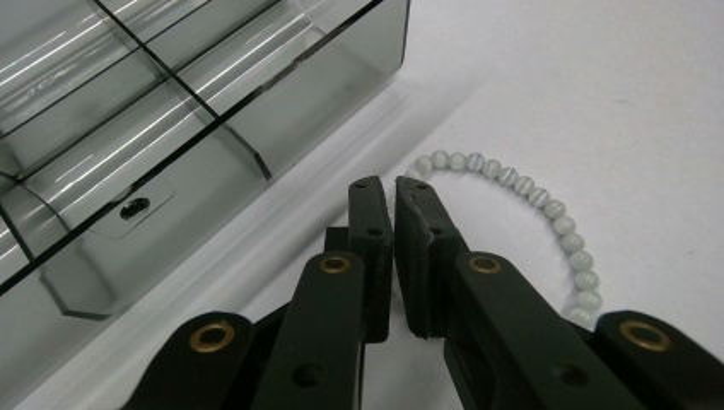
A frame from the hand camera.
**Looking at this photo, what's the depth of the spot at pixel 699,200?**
0.116 meters

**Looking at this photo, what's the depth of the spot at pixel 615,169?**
0.122 meters

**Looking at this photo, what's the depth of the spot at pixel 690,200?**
0.116 meters

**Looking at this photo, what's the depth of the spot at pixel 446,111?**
0.134 meters

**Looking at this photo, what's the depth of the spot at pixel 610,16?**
0.148 meters

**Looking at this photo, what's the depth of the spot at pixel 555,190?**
0.120 meters

